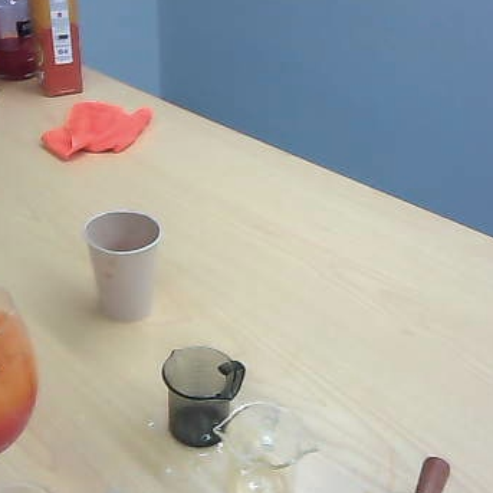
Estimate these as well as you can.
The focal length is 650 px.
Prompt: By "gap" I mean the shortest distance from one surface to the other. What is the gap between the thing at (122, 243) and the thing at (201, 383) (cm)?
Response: 10.4 centimeters.

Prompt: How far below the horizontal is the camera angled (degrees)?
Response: 34°.

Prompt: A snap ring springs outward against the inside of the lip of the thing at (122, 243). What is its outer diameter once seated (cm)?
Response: 6.8 centimeters.

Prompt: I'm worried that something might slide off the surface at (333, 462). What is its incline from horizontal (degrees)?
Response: 0°.

